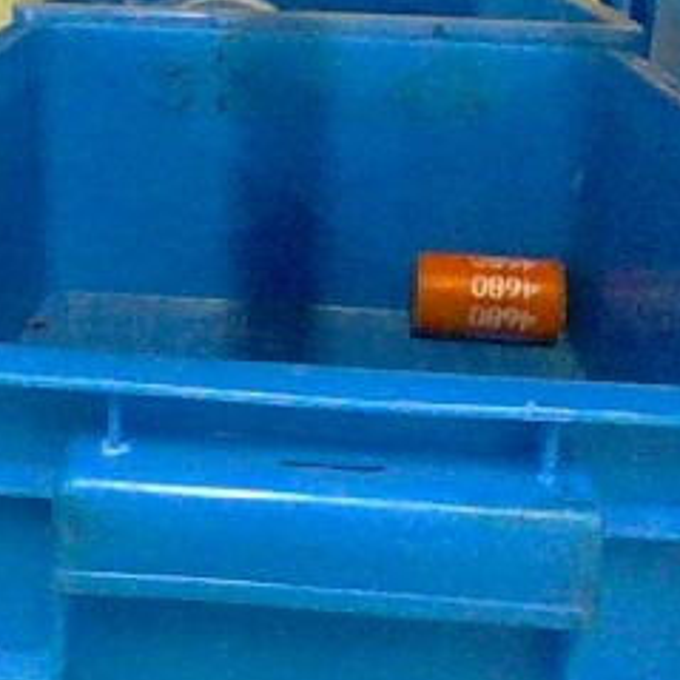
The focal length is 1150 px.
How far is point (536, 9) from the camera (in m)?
0.82
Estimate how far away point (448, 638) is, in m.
0.24
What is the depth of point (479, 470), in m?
0.22
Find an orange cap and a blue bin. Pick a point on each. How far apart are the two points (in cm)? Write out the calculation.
Orange cap: at (468, 297), depth ≈ 60.1 cm
Blue bin: at (137, 268), depth ≈ 65.4 cm
Gap in the image plane ≈ 17.8 cm
Depth gap = 65.4 − 60.1 = 5.3 cm
Total distance = √(gap in the image plane² + depth gap²) = √(17.8² + 5.3²) = 18.6 cm
